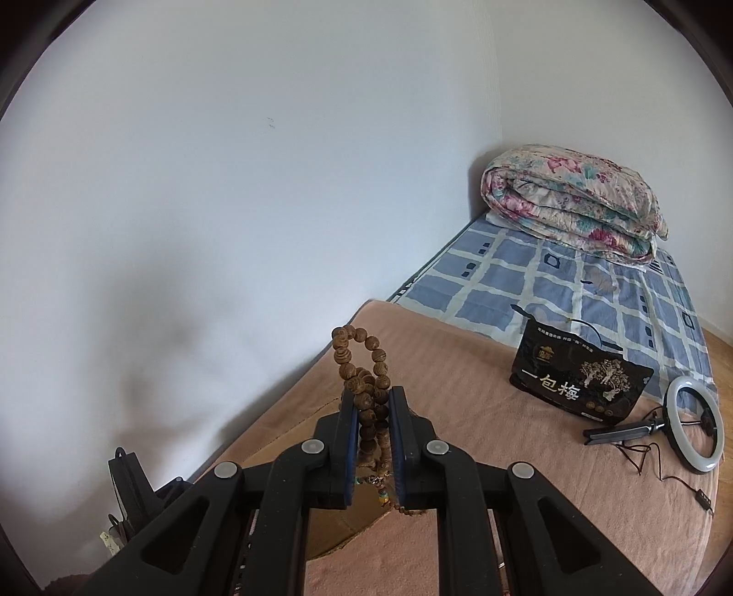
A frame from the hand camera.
Operator: Find the distance between point (496,281) and the camera. Tell me briefly.
Robot: Estimated at 71.1 centimetres.
Operator: Find the distance between point (429,505) and the camera. Tell me briefly.
Robot: Estimated at 6.3 centimetres.
Operator: Find the distance between point (483,206) and the camera. Tell me briefly.
Robot: Estimated at 111.4 centimetres.
Operator: Find the distance between point (480,206) and the camera. Tell me briefly.
Robot: Estimated at 108.0 centimetres.
Operator: Find the distance between point (296,346) and the camera. Tell me briefly.
Robot: Estimated at 52.1 centimetres.
Operator: Find the distance between point (396,152) and the camera. Tell me briefly.
Robot: Estimated at 54.7 centimetres.
Operator: what depth is point (467,92) at
Tell me briefly.
Robot: Around 69.1 centimetres.
Operator: Any idea how far point (496,281) is from point (296,346)? Tell me briefly.
Robot: Looks like 54.5 centimetres.
